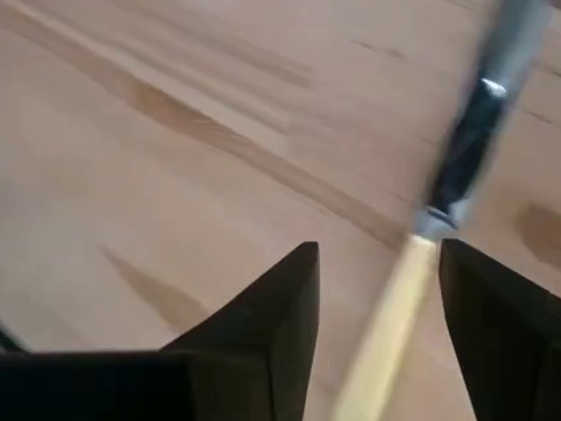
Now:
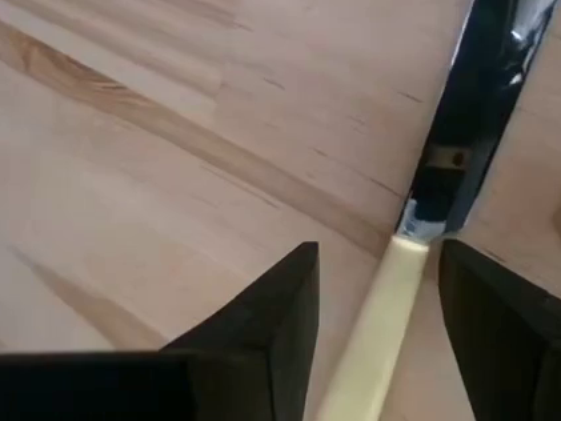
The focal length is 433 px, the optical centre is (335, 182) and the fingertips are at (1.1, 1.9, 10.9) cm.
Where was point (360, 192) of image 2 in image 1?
[386, 203]
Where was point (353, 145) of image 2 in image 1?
[384, 171]
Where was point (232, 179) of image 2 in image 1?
[294, 192]
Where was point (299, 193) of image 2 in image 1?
[342, 203]
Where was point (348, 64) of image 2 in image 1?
[386, 118]
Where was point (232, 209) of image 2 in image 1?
[292, 214]
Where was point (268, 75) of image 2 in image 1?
[329, 121]
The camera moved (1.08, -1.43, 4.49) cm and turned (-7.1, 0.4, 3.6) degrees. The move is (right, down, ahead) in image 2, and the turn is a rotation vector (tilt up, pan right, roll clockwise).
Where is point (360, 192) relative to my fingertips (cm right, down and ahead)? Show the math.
Same point in image 1: (386, 203)
Lens distortion: small
Corrected for the turn = (386, 203) rotated by (7.1, -0.4, -3.6) degrees = (383, 146)
Parallax in y = 146 − 192 = -46 px
Pixels from centre = 146 − 182 = -36 px
Depth = (focal length × move down − pixels from centre × move ahead) / parallax = (433 × (-1.43) − (-36) × 4.49) / (-46) = (-619.19 − (-161.64)) / (-46) = -457.55 / (-46) = 9.9 cm
Right of the camera = (x − centre x) × depth / focal length = (360 − 335) × 9.9 / 433 = 0.6 cm
Down from the camera = (y − centre y) × depth / focal length = (192 − 182) × 9.9 / 433 = 0.2 cm
From the fingertips = (right, down, depth) − fingertips = (0.6, 0.2, 9.9) − (1.1, 1.9, 10.9) = (-0.5, -1.7, -1.0) cm
Would the fingertips close on that exact spot? no
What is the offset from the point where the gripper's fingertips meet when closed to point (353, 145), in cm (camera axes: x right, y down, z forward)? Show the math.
Same point in image 1: (384, 171)
Lens distortion: small
Corrected for the turn = (384, 171) rotated by (7.1, -0.4, -3.6) degrees = (379, 114)
Parallax in y = 114 − 145 = -31 px
Pixels from centre = 114 − 182 = -68 px
Depth = (focal length × move down − pixels from centre × move ahead) / parallax = (433 × (-1.43) − (-68) × 4.49) / (-31) = (-619.19 − (-305.32)) / (-31) = -313.87 / (-31) = 10.1 cm
Right of the camera = (x − centre x) × depth / focal length = (353 − 335) × 10.1 / 433 = 0.4 cm
Down from the camera = (y − centre y) × depth / focal length = (145 − 182) × 10.1 / 433 = -0.9 cm
From the fingertips = (right, down, depth) − fingertips = (0.4, -0.9, 10.1) − (1.1, 1.9, 10.9) = (-0.7, -2.8, -0.8) cm
Would the fingertips close on that exact spot? no
